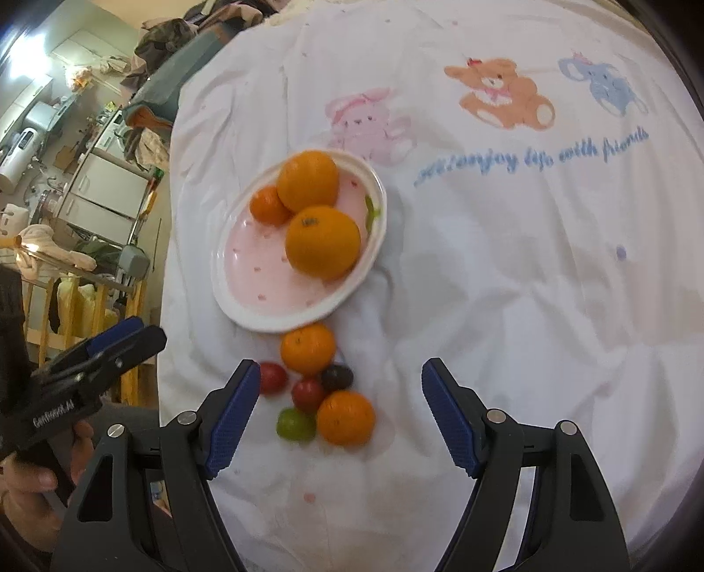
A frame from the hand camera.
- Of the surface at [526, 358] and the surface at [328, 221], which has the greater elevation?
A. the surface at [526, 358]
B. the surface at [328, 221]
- B
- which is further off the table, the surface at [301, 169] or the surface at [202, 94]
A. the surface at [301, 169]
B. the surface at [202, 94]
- B
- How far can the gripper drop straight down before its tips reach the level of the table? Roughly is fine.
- 0.07 m
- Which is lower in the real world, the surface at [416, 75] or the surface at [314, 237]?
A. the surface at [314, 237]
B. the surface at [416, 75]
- B
